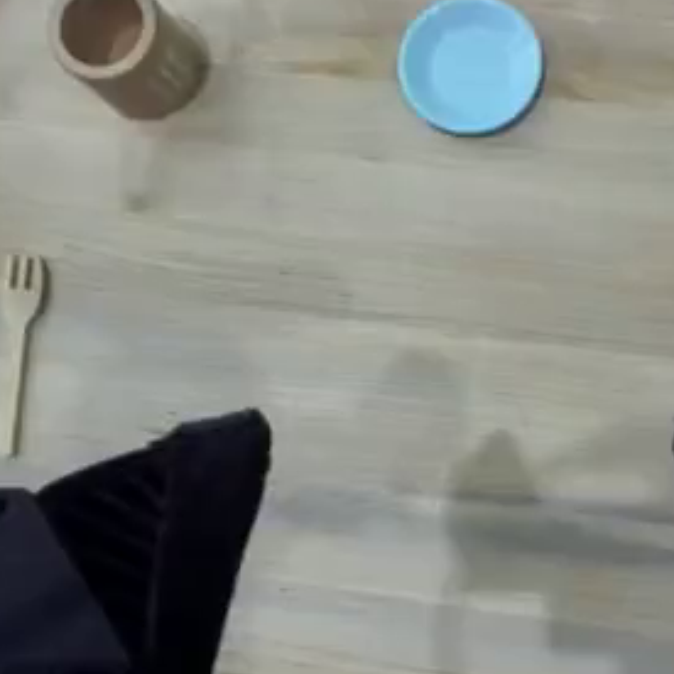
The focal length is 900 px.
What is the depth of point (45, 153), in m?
0.514
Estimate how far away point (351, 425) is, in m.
0.489
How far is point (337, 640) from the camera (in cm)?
47.9
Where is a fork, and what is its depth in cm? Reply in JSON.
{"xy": [23, 285], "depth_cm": 50.7}
